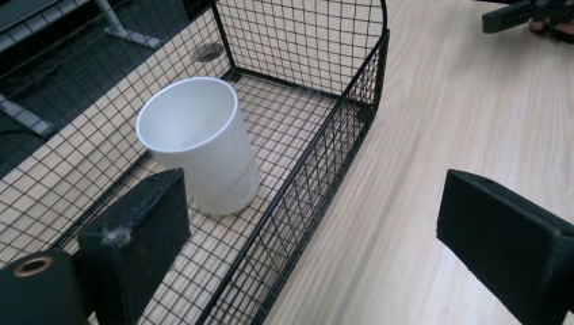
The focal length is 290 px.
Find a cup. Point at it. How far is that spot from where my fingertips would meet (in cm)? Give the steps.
Where the fingertips would meet: at (313, 179), depth ≈ 11.2 cm
Cup: at (203, 149), depth ≈ 18.6 cm
Ahead = object depth - fingertip depth = 18.6 - 11.2 = 7.4 cm
Right of the fingertips ≈ -6.2 cm
Down from the fingertips ≈ -1.4 cm
Distance = √(ahead² + right² + down²) = √(7.4² + (-6.2)² + (-1.4)²) = 9.8 cm
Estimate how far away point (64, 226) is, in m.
0.29
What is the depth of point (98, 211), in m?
0.30
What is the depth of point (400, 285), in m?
0.22
